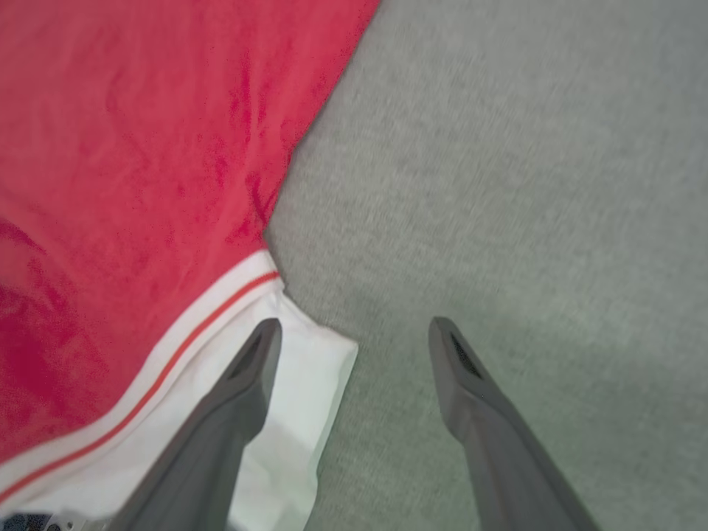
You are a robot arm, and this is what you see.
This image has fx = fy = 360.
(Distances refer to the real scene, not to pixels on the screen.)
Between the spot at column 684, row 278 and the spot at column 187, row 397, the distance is 8.1 inches.
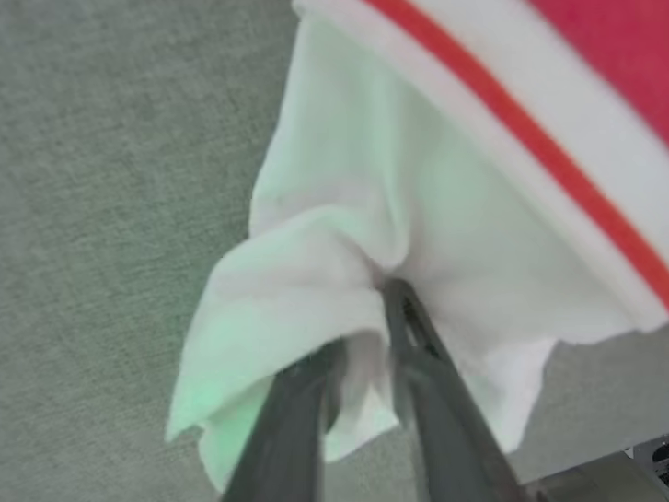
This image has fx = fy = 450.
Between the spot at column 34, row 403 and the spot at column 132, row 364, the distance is 1.1 inches.
